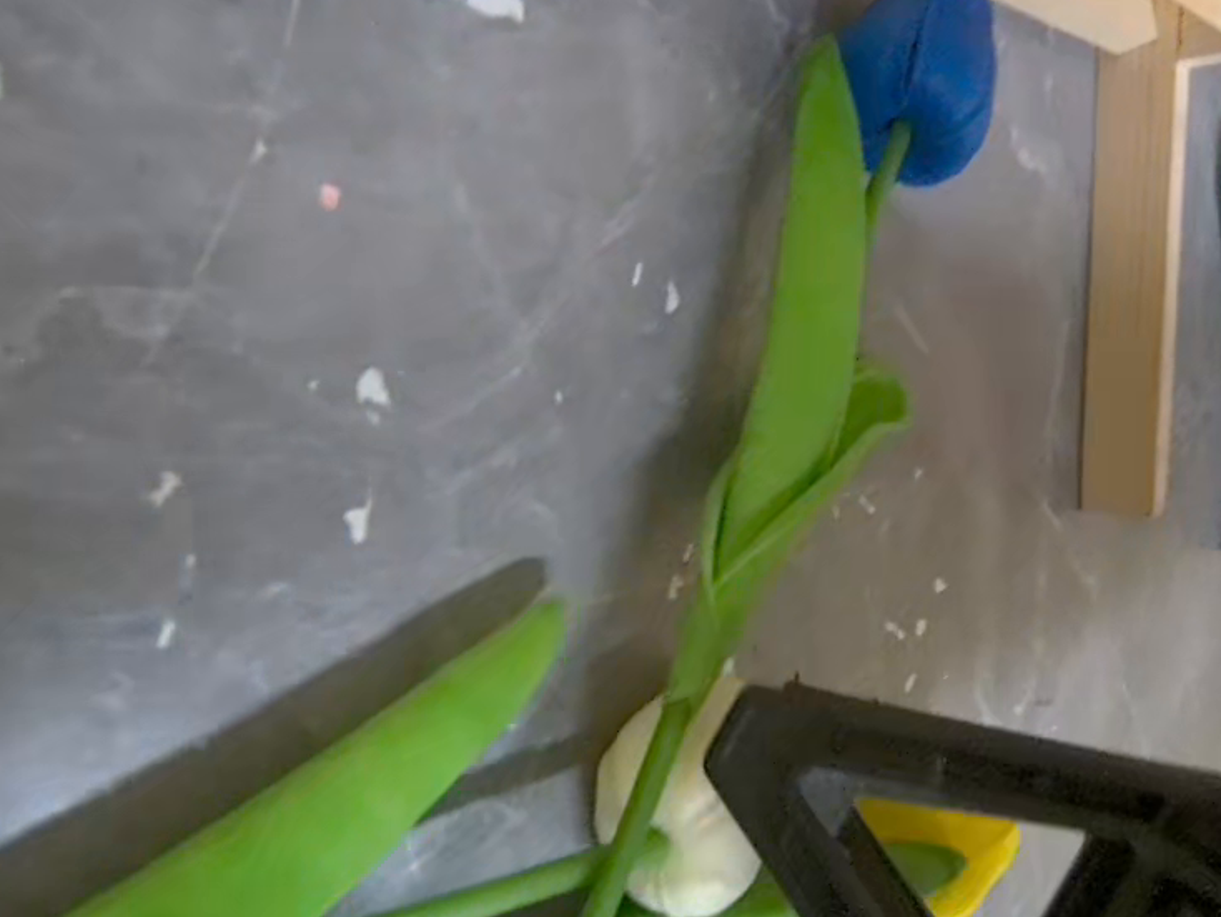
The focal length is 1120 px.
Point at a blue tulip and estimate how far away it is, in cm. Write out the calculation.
Location: (922, 59)
Opposite edges: (848, 81), (997, 47)
Size in pixels = sqrt((997 - 848)**2 + (81 - 47)**2) = 153 px
Physical size ~ 3.1 cm
Distance = focal length * physical size / size in pixels = 1120 * 3.1 / 153 = 22.7 cm
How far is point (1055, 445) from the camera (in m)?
0.34
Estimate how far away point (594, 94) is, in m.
0.18
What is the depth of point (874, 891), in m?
0.17
